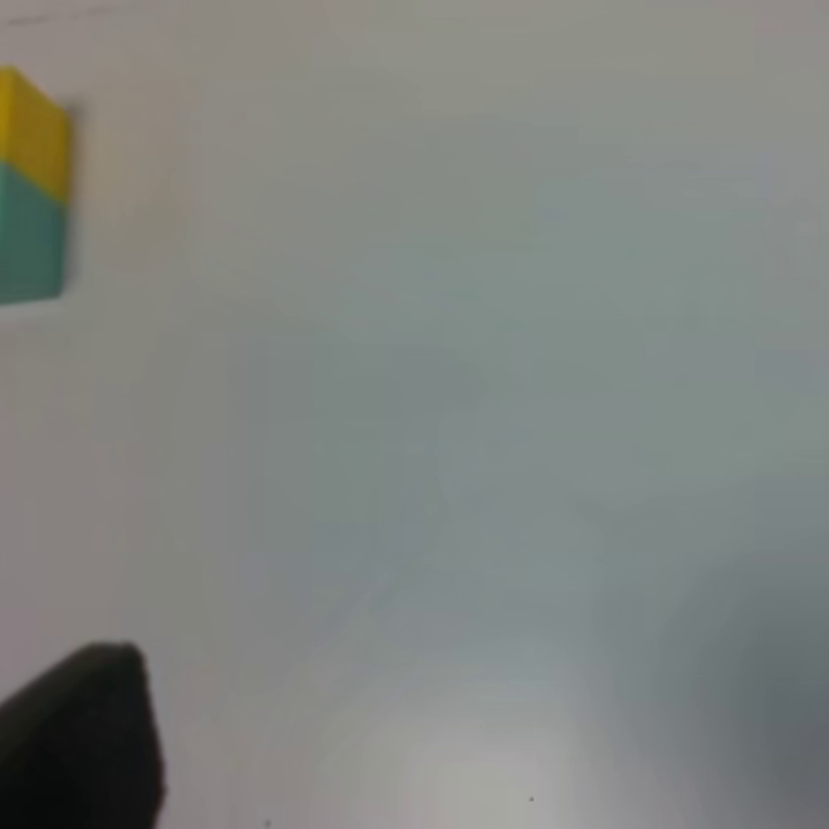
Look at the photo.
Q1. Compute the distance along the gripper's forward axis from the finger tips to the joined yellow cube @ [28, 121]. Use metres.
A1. 0.317 m.

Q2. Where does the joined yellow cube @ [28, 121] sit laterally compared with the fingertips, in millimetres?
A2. Left 184 mm.

